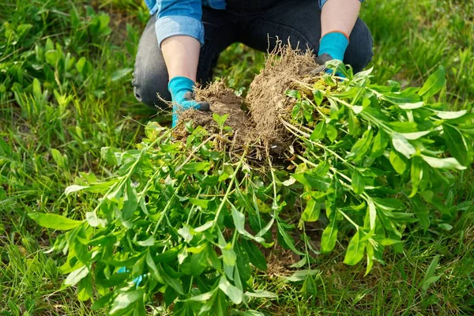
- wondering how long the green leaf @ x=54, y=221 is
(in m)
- about 0.09 meters
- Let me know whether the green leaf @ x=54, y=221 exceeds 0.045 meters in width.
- no
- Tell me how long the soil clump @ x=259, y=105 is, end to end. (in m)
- about 0.33 meters
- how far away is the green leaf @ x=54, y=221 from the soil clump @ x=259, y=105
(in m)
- about 0.52 meters
